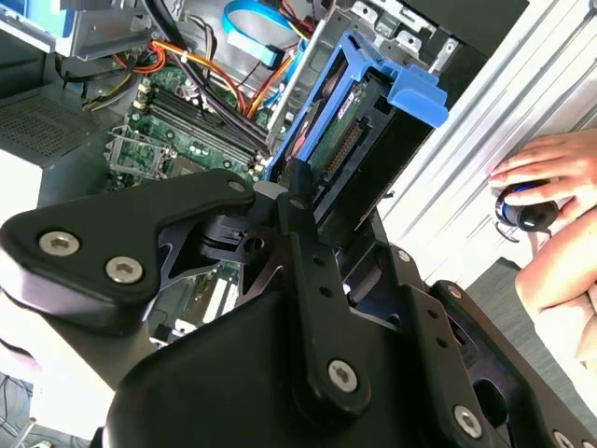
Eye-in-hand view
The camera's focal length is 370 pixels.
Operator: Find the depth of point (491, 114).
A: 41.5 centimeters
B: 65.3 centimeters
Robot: A
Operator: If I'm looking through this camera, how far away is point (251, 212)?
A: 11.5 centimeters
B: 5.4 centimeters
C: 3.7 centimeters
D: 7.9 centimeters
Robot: A
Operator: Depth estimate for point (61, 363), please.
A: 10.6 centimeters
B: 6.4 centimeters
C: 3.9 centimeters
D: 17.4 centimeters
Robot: B
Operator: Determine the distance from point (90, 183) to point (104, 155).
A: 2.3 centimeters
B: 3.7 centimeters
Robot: B
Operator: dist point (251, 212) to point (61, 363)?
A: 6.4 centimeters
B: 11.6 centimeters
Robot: A
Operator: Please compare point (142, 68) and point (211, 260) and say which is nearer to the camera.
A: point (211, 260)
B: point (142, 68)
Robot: A
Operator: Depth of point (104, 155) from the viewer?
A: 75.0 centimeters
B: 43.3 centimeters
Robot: B
